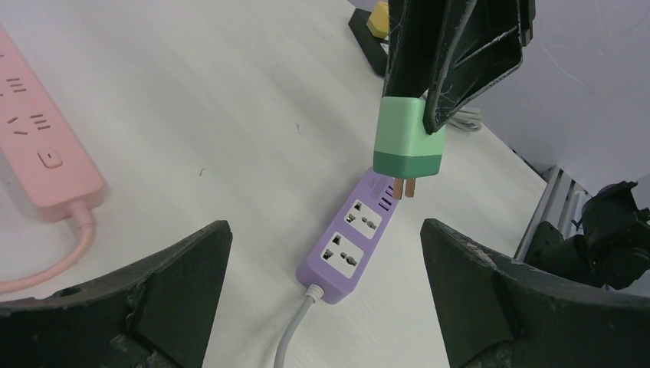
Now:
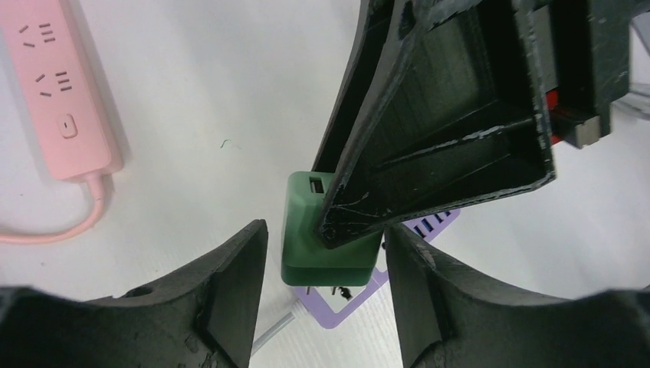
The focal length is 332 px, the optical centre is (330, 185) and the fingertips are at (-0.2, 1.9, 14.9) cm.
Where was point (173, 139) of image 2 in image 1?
[151, 173]
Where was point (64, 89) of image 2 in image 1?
[41, 128]
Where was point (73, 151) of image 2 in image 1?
[60, 179]
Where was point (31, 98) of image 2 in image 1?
[3, 137]
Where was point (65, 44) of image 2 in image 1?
[38, 93]
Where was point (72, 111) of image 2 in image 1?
[54, 145]
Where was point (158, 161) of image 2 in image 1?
[139, 193]
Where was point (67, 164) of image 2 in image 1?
[54, 191]
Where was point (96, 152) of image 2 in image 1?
[85, 179]
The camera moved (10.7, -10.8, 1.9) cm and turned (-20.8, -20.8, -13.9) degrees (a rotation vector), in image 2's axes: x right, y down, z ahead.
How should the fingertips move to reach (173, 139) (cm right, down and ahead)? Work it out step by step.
In image 1: (151, 173)
Lens distortion: small
Without the rotation = (151, 173) rotated by (20.8, 20.8, 13.9) degrees = (299, 25)
Disparity in x = 299 - 173 = 126 px
Pixels from centre = 299 - 330 = -31 px
Depth = (focal length * move right - pixels from centre * move ahead) / disparity = (332 * 10.7 - (-31) * 1.9) / 126 = (3552.4 - (-58.9)) / 126 = 3611.3 / 126 = 28.7 cm
Right of the camera = (x - centre x) * depth / focal length = (173 - 330) * 28.7 / 332 = -13.6 cm
Down from the camera = (y - centre y) * depth / focal length = (139 - 185) * 28.7 / 332 = -4.0 cm
From the fingertips = (right, down, depth) - fingertips = (-13.6, -4.0, 28.7) - (-0.2, 1.9, 14.9) = (-13.4, -5.9, 13.8) cm
Would closing now pinch that exact spot? no
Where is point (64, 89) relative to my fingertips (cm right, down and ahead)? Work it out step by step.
In image 1: (41, 128)
Lens distortion: small
Without the rotation = (41, 128) rotated by (20.8, 20.8, 13.9) degrees = (213, -37)
Disparity in x = 213 - 64 = 149 px
Pixels from centre = 213 - 330 = -117 px
Depth = (focal length * move right - pixels from centre * move ahead) / disparity = (332 * 10.7 - (-117) * 1.9) / 149 = (3552.4 - (-222.3)) / 149 = 3774.7 / 149 = 25.3 cm
Right of the camera ~ -20.6 cm
Down from the camera ~ -7.4 cm
From the fingertips = (right, down, depth) - fingertips = (-20.6, -7.4, 25.3) - (-0.2, 1.9, 14.9) = (-20.4, -9.3, 10.4) cm
Would closing now pinch that exact spot? no
